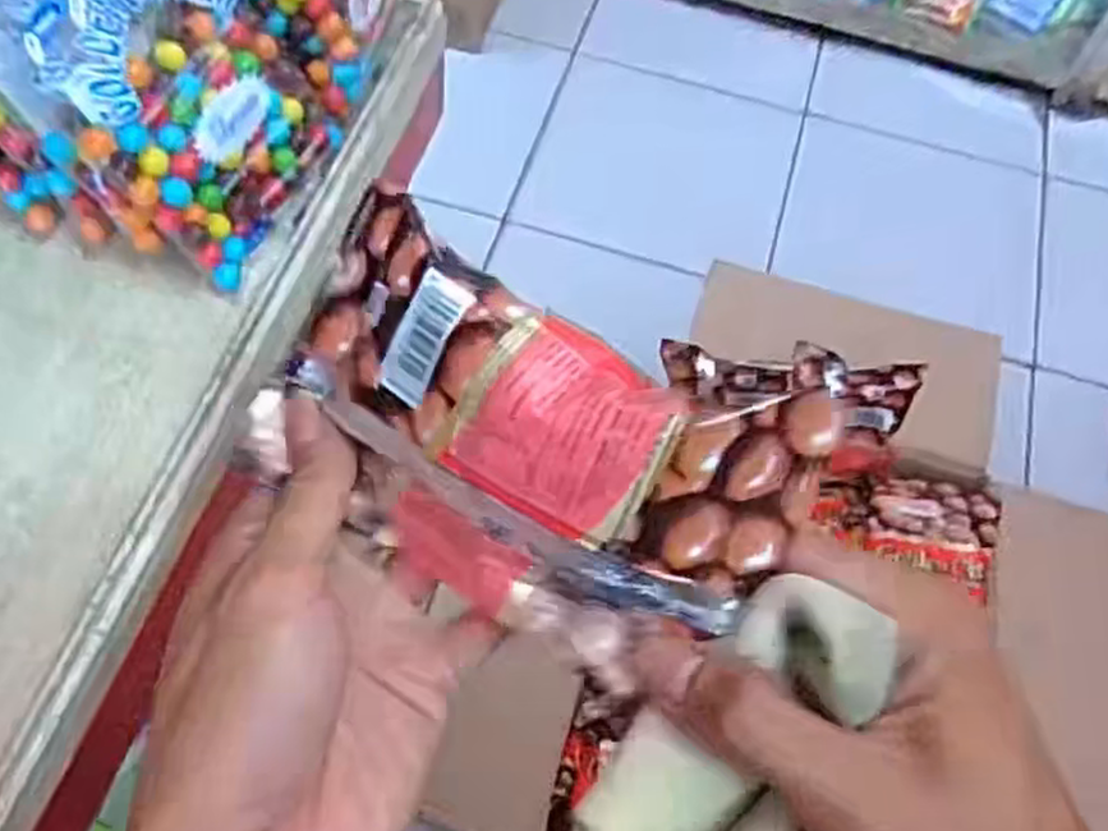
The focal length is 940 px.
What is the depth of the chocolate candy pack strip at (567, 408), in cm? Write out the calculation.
Opposite edges: (300, 347), (779, 564)
Physical size ≈ 13.5 cm
Size in pixels = √((779 − 300)² + (564 − 347)²) = 526 px
Depth = focal length × physical size / size in pixels = 940 × 13.5 / 526 = 24.1 cm
